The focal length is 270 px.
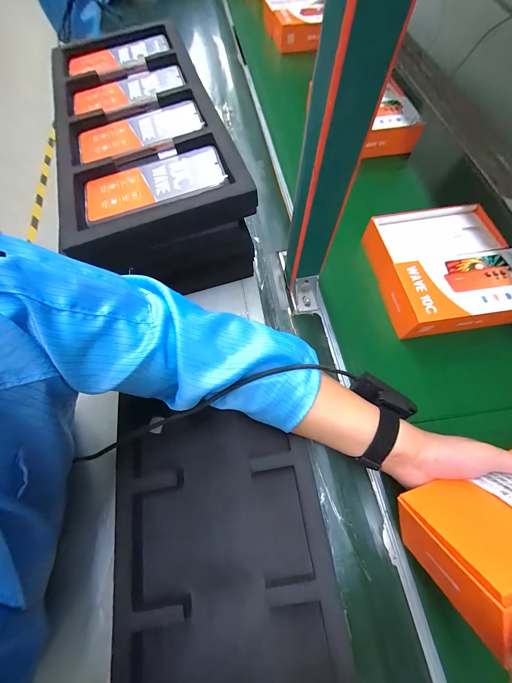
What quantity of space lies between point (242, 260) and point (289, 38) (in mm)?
777

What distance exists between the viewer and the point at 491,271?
392mm

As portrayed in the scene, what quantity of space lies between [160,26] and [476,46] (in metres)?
1.330

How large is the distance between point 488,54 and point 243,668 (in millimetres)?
1892

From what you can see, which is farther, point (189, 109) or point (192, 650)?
point (189, 109)

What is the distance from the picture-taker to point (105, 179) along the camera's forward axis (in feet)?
1.161

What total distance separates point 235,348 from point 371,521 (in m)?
0.253

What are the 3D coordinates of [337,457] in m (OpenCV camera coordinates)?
(0.100, 0.143, 0.337)

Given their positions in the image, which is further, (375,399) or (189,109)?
(189,109)

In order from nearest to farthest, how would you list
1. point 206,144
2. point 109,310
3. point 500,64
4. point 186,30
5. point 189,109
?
point 109,310 < point 206,144 < point 189,109 < point 500,64 < point 186,30

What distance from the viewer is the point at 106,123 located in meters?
0.408

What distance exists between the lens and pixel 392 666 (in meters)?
0.252

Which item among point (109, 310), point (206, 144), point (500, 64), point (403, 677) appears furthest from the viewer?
point (500, 64)

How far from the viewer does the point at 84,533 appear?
317 millimetres

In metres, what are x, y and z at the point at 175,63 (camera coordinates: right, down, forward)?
(-0.132, -0.458, 0.452)

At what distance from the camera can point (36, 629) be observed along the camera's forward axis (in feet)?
0.728

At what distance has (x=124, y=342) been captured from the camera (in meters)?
0.220

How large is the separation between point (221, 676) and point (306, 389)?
279 mm

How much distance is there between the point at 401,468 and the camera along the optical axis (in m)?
0.274

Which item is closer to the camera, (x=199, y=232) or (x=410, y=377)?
(x=199, y=232)

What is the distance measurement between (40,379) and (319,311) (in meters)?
0.348

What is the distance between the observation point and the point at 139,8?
1.047m

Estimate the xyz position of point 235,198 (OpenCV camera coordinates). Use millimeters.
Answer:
(-23, -160, 307)
